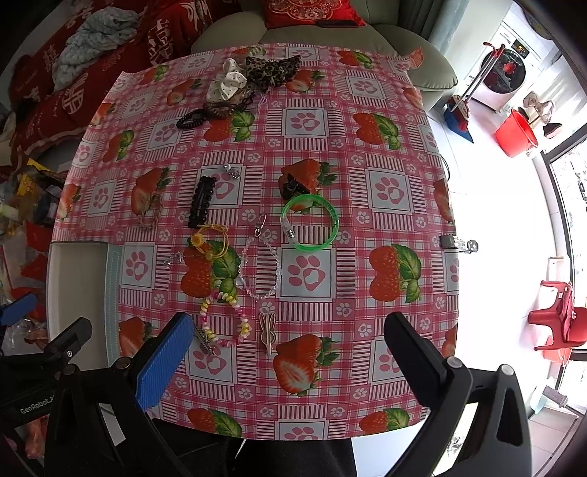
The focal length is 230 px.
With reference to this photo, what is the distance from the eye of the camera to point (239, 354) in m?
0.271

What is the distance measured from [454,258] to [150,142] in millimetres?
575

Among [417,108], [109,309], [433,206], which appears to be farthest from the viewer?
[417,108]

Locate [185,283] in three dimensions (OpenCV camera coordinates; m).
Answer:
(-0.142, 0.045, 0.288)

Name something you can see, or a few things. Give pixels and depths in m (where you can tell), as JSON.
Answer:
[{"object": "green bangle", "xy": [310, 224]}, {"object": "bench", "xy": [396, 154], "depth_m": 0.322}, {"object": "clear bead chain", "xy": [261, 264]}, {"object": "black hair clip", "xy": [200, 202], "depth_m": 0.301}, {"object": "coloured bead bracelet", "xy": [224, 319]}]

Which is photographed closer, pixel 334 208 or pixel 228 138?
pixel 334 208

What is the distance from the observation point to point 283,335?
0.902 ft

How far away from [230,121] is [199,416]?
479 millimetres

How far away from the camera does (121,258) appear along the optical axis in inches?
11.60

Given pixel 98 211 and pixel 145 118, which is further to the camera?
pixel 145 118

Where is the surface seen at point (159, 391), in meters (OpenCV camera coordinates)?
(-0.053, 0.058, 0.068)

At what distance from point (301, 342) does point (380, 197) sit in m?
0.231

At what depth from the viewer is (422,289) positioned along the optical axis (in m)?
0.284

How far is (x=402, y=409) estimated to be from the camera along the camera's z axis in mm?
248

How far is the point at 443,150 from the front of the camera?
0.996 m

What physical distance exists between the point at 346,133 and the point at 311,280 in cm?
24.3

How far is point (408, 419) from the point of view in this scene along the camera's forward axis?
0.243m

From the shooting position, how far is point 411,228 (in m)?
0.300
